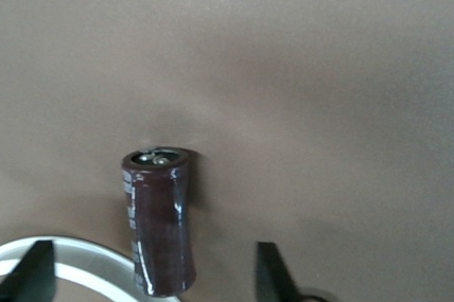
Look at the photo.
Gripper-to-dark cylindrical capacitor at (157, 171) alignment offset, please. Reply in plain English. I'd say 1 mm right and 38 mm up.
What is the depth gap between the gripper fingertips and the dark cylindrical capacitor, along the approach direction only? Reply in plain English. 12 mm more.
